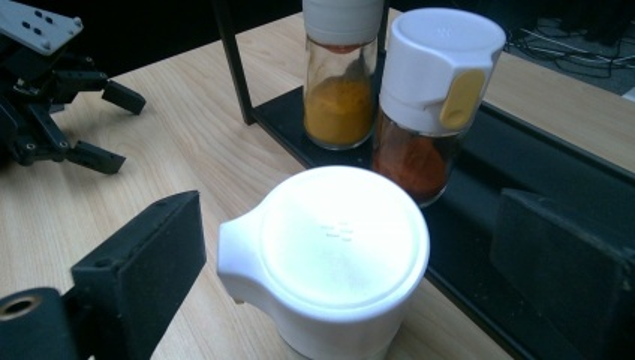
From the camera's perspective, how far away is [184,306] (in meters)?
0.224

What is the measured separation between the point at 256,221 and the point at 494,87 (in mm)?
383

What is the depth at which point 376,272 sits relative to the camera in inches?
3.83

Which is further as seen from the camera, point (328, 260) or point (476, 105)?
point (476, 105)

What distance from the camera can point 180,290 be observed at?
8.0 centimetres

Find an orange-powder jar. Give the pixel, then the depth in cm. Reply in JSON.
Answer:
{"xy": [340, 90], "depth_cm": 25.3}

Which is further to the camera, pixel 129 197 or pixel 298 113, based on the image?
pixel 298 113

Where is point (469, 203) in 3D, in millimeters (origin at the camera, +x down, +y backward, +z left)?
(19, -256, -120)

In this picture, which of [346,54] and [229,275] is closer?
[229,275]

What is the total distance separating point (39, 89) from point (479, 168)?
38.5 cm

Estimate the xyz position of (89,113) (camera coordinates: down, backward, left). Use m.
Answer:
(-0.078, -0.380, 0.268)

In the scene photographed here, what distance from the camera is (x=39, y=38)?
0.250 m

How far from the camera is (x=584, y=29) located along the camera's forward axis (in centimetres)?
172.9

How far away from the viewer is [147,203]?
287mm

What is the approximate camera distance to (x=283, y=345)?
0.669ft

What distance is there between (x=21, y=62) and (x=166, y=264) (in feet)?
0.958

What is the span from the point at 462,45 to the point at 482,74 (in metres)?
0.021

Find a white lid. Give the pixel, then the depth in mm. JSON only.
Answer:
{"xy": [340, 245], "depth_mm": 103}

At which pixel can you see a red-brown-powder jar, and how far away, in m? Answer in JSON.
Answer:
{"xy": [430, 98], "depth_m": 0.170}

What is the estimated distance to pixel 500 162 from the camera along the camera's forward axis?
285mm
